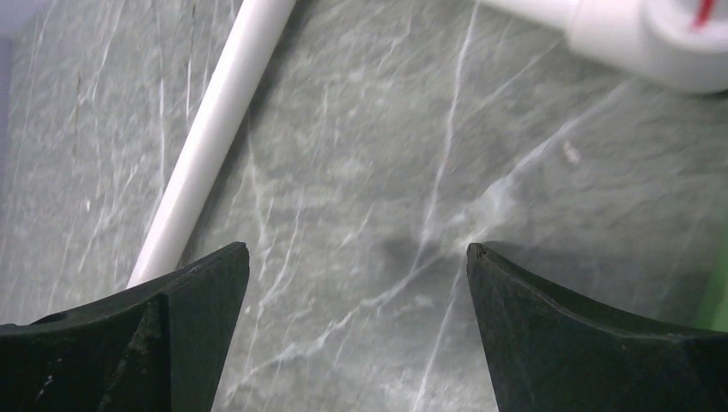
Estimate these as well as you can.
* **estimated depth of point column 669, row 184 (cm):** 11.9
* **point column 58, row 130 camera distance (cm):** 43.8
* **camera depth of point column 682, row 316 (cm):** 11.5
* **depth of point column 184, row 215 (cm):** 24.6
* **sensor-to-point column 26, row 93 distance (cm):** 51.8
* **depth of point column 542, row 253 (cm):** 13.9
